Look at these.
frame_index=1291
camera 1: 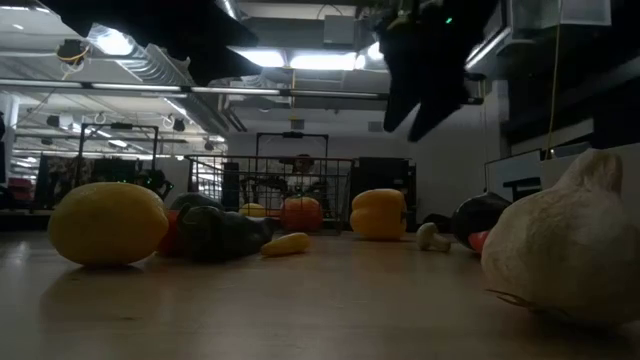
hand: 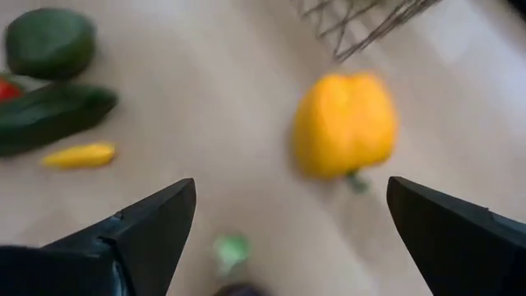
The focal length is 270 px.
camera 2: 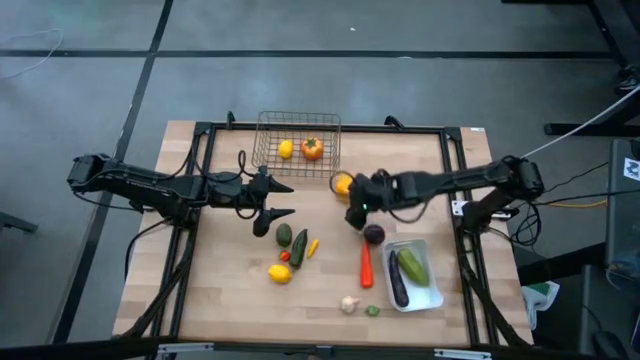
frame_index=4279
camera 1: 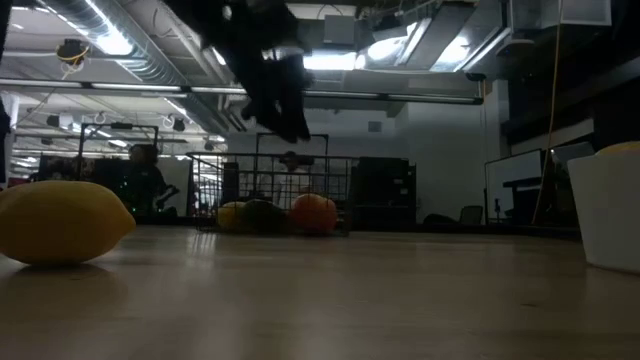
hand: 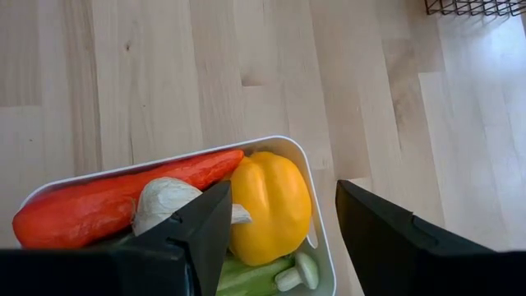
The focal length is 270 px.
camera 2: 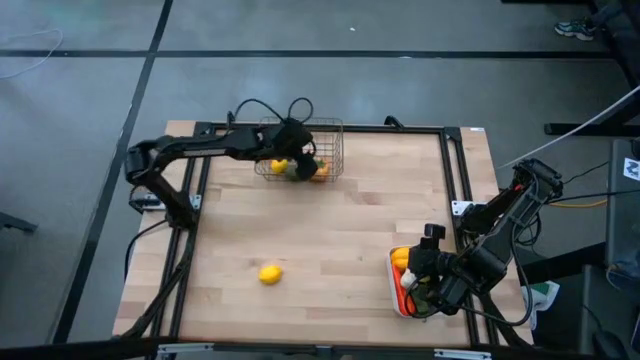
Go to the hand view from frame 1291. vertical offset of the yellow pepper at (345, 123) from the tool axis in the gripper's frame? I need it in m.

0.007 m up

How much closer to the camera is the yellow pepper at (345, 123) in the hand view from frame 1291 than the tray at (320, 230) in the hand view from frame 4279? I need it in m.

0.029 m

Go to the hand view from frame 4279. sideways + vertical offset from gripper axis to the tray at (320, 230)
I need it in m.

0.035 m to the right / 0.081 m down

